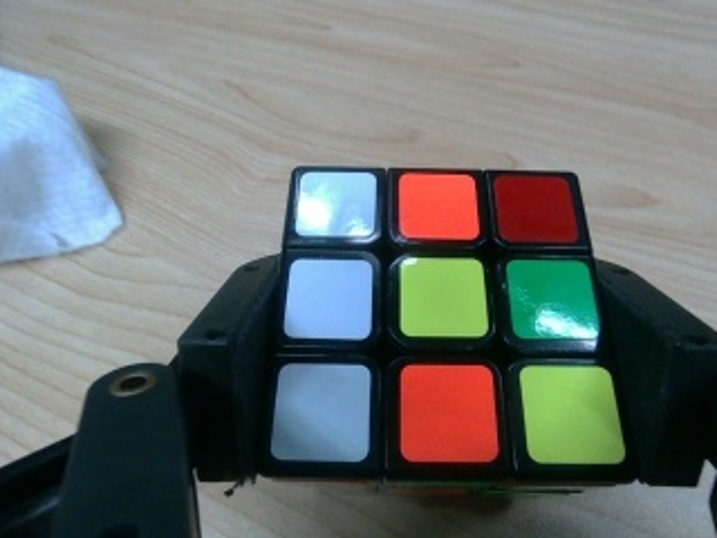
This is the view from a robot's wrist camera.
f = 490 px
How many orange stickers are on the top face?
There are two orange stickers on the top face.
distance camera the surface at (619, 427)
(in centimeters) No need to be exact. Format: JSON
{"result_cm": 8}
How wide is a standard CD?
A standard CD is 12 centimetres in diameter.
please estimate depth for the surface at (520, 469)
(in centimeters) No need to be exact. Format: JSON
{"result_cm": 7}
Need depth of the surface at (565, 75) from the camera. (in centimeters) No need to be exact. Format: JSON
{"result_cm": 21}
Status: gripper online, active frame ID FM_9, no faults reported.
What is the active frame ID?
The active frame ID is FM_9.
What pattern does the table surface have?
The table has a light wood grain pattern.
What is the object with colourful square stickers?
A puzzle cube
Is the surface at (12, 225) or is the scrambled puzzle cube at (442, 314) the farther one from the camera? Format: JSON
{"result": "surface at (12, 225)"}
